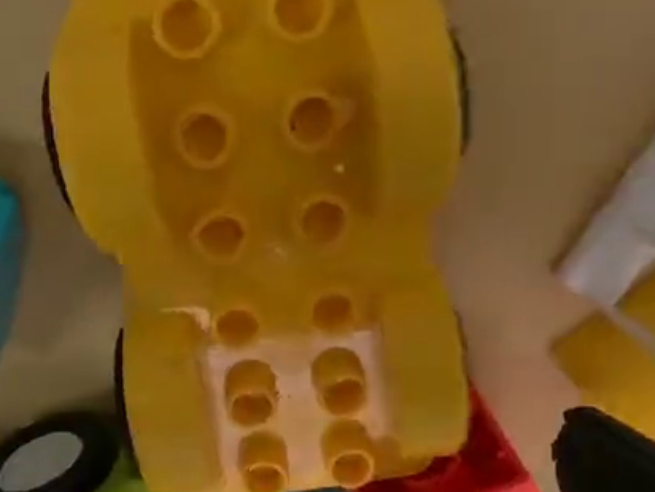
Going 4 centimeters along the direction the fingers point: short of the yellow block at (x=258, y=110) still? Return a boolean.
false

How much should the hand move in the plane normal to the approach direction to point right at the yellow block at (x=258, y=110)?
0.1 centimeters to the left / 4.7 centimeters up

